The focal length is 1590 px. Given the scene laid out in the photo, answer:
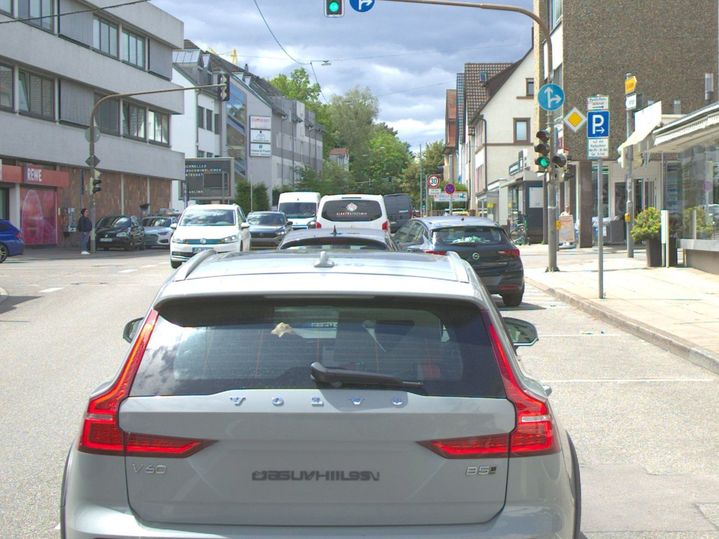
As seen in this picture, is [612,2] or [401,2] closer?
[401,2]

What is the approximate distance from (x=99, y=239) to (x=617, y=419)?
46840mm

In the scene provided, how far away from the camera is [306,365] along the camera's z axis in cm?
711

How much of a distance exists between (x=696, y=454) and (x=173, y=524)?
6686 mm

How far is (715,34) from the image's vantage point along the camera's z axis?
51601 mm

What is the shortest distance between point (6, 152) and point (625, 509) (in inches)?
2071

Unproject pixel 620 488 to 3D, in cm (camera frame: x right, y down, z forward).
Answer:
(159, 132, 968)

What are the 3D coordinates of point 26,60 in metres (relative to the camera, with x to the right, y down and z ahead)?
(-12.76, -7.96, 61.20)

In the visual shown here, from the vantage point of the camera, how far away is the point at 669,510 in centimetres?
890

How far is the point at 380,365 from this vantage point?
6.78 meters

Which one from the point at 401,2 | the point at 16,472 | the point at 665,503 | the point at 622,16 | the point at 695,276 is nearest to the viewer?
the point at 665,503

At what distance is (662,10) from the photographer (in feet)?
169

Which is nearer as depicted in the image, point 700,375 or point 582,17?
point 700,375

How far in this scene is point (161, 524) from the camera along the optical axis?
5.07 m

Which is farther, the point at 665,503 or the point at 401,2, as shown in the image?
the point at 401,2

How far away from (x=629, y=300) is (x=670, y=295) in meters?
1.03

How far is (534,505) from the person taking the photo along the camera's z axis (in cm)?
505

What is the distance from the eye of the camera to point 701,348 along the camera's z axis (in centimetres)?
1729

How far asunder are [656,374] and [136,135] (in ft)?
210

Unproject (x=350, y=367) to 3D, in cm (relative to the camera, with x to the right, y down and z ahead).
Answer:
(-4, 41, 673)

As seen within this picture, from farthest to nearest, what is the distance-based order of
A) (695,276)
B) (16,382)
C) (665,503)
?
(695,276) > (16,382) > (665,503)

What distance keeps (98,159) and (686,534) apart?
62.6m

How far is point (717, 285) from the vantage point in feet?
91.2
